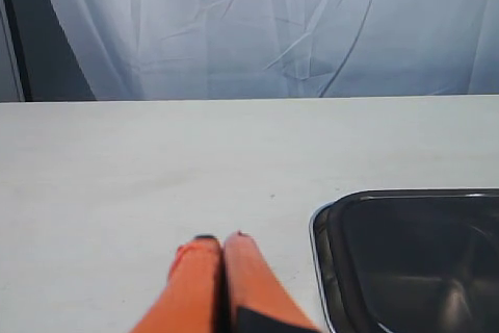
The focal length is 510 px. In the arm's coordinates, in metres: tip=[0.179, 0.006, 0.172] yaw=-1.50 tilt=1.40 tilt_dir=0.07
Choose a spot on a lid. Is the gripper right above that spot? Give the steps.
Lid: pixel (442, 278)
Spot straight below the gripper: below the image
Gap right in the image ≈ 0.139 m
Gap up in the image ≈ 0.140 m
Image right, in the arm's axes = (cos(yaw), sin(yaw)) = (cos(-1.50), sin(-1.50)) = (0.071, -0.997)
Image up, in the arm's axes = (-sin(yaw), cos(yaw)) = (0.997, 0.071)
Move = gap right × image right + gap up × image up = 0.139 × (0.071, -0.997) + 0.140 × (0.997, 0.071) = (0.149, -0.129) m
New position = tip + move = (0.179, 0.006) + (0.149, -0.129) = (0.328, -0.123) m
Length of the move = √(0.149² + (-0.129)²) = 0.197 m
Lined up (within 0.02 m)? 0.197 ≥ 0.02, so no
